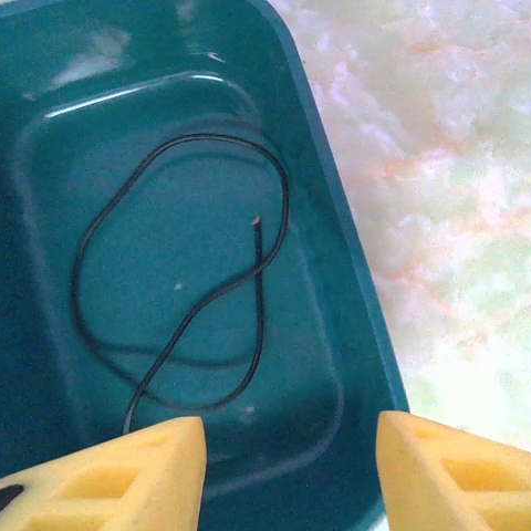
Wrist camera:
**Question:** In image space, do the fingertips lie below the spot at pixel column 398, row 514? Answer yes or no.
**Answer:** No

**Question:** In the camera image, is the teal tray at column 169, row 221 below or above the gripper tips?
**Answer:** Above

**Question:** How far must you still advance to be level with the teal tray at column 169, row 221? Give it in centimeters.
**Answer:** 14.9

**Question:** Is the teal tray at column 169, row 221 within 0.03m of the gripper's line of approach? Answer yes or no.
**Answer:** No

